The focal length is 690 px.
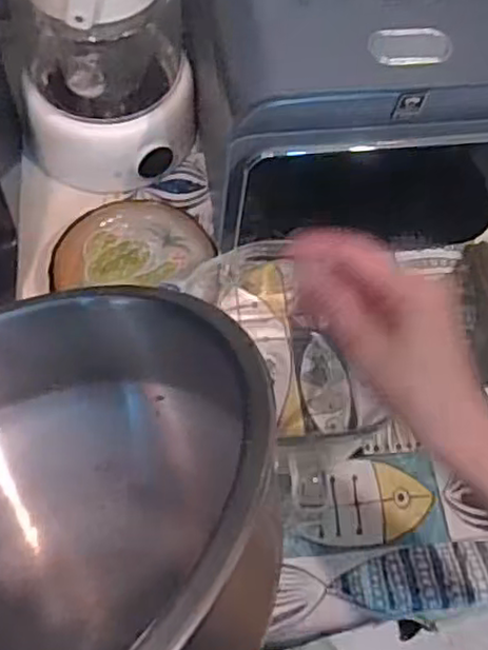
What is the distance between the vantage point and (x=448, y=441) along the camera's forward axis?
1.124 ft

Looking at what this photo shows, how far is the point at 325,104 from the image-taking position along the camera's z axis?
1.596 feet

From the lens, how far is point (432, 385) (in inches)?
13.38

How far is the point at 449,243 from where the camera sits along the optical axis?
68.1 centimetres

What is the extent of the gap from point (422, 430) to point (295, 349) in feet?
0.882

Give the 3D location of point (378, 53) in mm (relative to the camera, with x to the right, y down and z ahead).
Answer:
(96, -192, 478)

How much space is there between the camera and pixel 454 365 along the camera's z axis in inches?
13.54

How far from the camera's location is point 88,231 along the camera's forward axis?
2.054 ft

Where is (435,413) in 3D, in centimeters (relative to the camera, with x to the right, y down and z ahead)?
(9.2, 4.2, 34.0)

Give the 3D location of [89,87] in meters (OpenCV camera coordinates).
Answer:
(-0.127, -0.195, 0.552)

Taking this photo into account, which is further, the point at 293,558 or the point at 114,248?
the point at 114,248

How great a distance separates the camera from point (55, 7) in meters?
0.509

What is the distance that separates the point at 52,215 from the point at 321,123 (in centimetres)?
29.2

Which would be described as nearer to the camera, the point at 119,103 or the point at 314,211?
the point at 119,103

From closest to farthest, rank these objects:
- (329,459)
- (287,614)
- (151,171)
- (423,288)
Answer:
(423,288), (287,614), (329,459), (151,171)

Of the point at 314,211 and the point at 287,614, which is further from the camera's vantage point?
the point at 314,211

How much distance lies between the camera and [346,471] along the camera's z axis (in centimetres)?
57.3

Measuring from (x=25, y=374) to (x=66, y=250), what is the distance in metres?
0.297

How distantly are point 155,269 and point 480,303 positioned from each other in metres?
0.301

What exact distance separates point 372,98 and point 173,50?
252mm

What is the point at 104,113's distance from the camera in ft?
1.988

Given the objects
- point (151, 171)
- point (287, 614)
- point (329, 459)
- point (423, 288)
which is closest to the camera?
point (423, 288)

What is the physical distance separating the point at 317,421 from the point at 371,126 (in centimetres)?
24.4
